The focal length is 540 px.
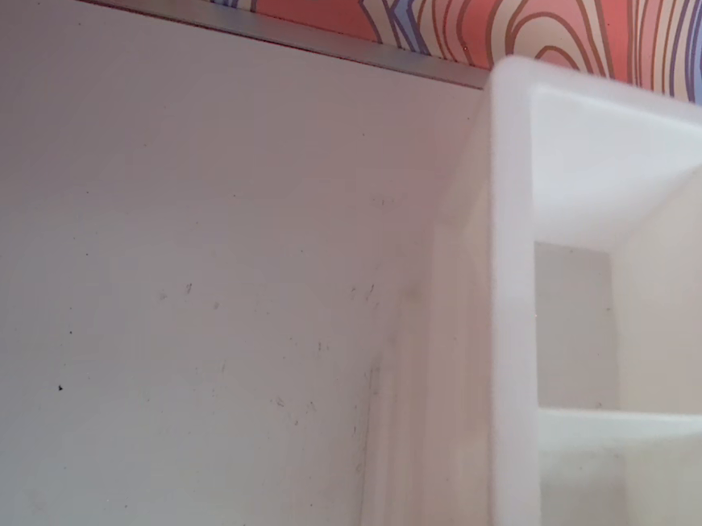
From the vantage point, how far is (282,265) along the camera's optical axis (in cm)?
37.7

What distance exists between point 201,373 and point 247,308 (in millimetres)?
43

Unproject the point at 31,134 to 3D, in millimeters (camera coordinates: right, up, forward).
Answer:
(-180, 70, 400)

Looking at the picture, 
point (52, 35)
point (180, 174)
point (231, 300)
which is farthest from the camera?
point (52, 35)

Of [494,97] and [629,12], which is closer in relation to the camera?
[494,97]

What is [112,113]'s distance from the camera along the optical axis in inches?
16.11

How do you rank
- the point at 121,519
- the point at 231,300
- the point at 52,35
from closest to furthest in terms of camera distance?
the point at 121,519, the point at 231,300, the point at 52,35

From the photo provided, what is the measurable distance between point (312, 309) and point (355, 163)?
0.108 metres

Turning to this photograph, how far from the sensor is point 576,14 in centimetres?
41.3

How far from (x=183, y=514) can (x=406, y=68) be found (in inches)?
13.15

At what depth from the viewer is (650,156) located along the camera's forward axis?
0.483ft

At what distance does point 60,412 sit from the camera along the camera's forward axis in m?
0.339

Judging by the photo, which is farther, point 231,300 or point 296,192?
point 296,192

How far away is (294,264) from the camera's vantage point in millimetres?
377

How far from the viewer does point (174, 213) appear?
15.17 inches

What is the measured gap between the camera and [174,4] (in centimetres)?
45.7

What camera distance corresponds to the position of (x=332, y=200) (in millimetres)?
396

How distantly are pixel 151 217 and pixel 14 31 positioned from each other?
0.476 ft

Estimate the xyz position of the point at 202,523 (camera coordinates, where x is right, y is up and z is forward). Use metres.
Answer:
(-0.074, -0.131, 0.319)

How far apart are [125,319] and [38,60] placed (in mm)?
173

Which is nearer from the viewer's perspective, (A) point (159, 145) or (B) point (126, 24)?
(A) point (159, 145)

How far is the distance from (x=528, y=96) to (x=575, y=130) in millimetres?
24

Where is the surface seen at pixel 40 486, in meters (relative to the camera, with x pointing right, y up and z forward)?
(-0.148, -0.107, 0.325)
